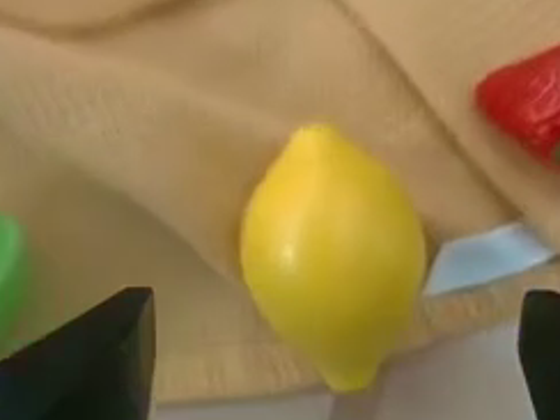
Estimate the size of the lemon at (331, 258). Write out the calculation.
True size ≈ 4.7 cm
Endpoints: (250, 200), (412, 316)
Size in pixels = √((412 − 250)² + (316 − 200)²) = 199 px
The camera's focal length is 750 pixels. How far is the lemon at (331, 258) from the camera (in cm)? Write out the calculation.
Depth = focal length × true size / size in pixels = 750 × 4.7 / 199 = 17.7 cm
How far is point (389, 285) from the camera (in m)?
0.169
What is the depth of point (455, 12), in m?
0.205
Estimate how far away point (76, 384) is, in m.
0.074
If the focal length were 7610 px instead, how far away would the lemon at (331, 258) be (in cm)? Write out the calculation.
Depth = focal length × true size / size in pixels = 7610 × 4.7 / 199 = 179.7 cm
